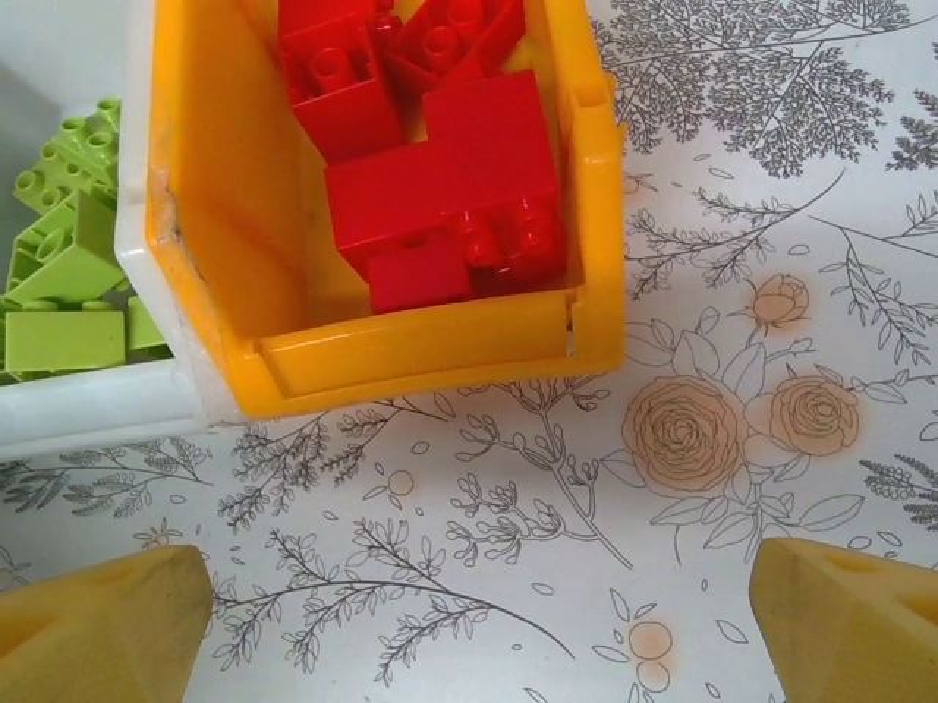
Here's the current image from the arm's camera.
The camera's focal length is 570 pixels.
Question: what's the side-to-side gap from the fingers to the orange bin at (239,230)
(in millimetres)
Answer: 73 millimetres to the left

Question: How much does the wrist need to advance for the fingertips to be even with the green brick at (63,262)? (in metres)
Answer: Approx. 0.108 metres

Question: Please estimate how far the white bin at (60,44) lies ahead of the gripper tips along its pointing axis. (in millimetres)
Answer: Approx. 197 millimetres

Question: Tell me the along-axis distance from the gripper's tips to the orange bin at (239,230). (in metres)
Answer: Approx. 0.107 metres

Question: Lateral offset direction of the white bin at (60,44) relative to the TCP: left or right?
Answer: Left

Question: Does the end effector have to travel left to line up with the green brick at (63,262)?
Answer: Yes

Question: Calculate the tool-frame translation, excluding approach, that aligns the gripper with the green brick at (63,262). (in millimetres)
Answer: 132 millimetres to the left and 21 millimetres up

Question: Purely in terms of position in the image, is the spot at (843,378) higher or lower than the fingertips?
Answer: Higher

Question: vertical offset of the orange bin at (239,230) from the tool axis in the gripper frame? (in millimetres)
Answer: 31 millimetres up

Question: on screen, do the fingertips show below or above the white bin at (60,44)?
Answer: Below

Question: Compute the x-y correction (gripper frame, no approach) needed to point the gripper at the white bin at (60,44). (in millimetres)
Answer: 170 millimetres to the left and 88 millimetres up

